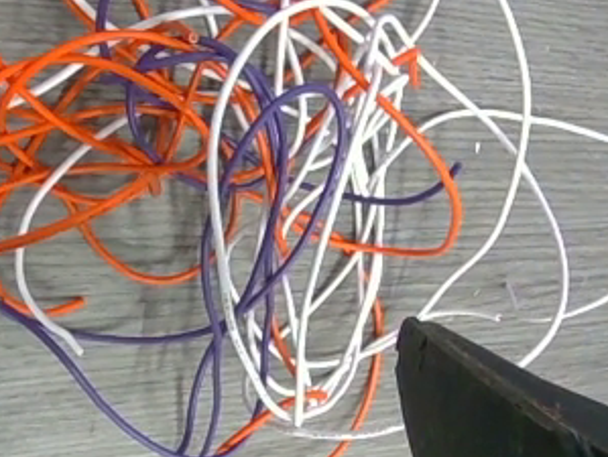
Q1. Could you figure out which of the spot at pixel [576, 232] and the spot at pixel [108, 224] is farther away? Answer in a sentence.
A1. Depth comparison of the spot at pixel [576, 232] and the spot at pixel [108, 224]: the farther is the spot at pixel [576, 232].

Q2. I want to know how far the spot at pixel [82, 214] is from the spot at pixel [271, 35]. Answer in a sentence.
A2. The distance separating the spot at pixel [82, 214] and the spot at pixel [271, 35] is roughly 6.5cm.

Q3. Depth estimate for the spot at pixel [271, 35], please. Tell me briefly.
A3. The spot at pixel [271, 35] sits 20.0cm from the camera.

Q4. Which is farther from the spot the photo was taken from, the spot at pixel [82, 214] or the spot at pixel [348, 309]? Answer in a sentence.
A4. Ranking the spot at pixel [82, 214] and the spot at pixel [348, 309] by depth, the farther comes out as the spot at pixel [348, 309].

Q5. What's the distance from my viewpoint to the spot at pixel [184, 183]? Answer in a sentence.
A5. The image puts the spot at pixel [184, 183] at a depth of 20.2cm.

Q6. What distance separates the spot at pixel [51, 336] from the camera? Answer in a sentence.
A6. The estimated depth of the spot at pixel [51, 336] from the camera is 19.4cm.

